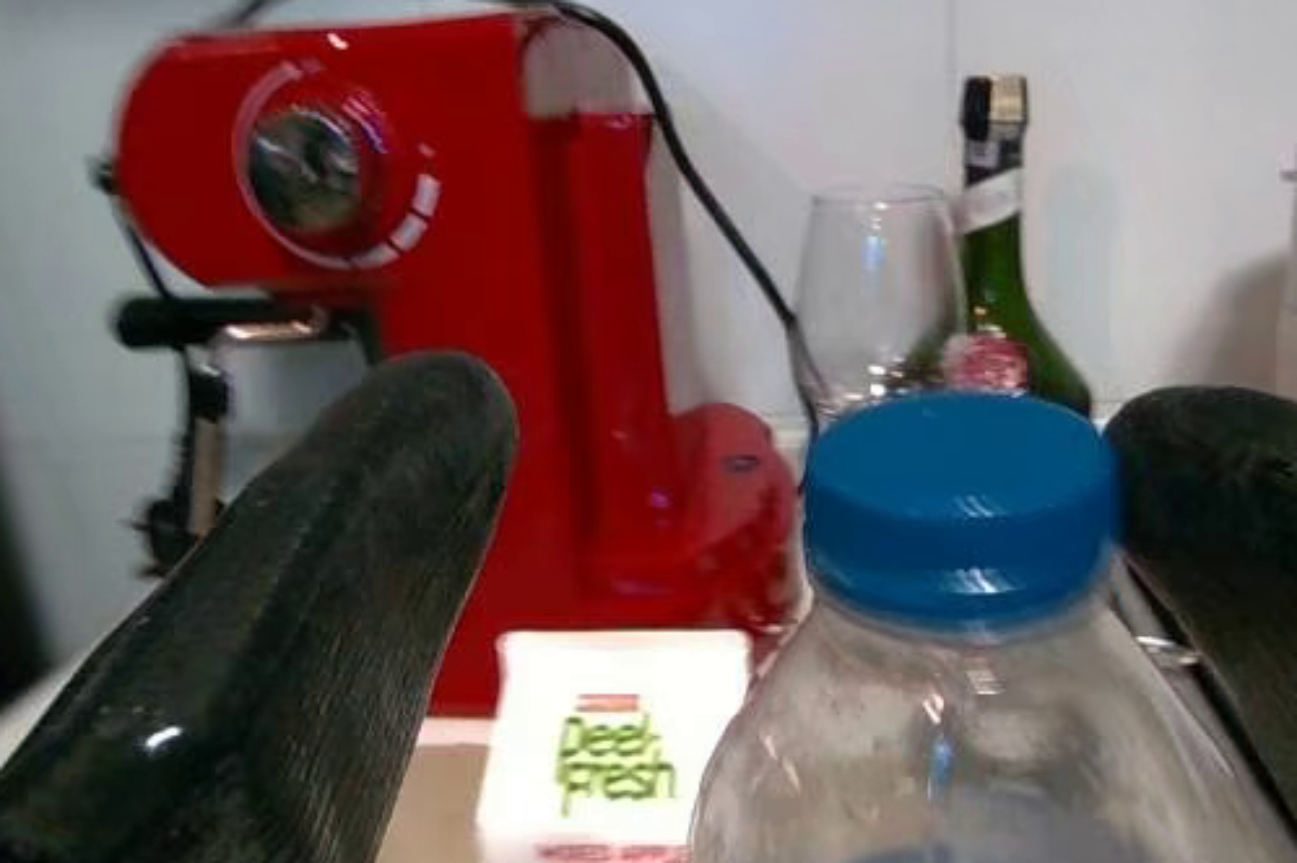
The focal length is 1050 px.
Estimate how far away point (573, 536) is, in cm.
40.5
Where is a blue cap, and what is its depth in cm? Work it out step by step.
Position in the image: (957, 505)
Edges: (807, 512), (1116, 512)
Span in the image = 1116 - 807 = 309 px
Real span ≈ 2.8 cm
Distance from the camera = focal length × real span / span in the image = 1050 × 2.8 / 309 = 9.5 cm
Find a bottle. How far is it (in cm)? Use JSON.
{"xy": [963, 791], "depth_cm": 9.7}
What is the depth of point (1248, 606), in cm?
8.1
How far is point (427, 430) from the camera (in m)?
0.082
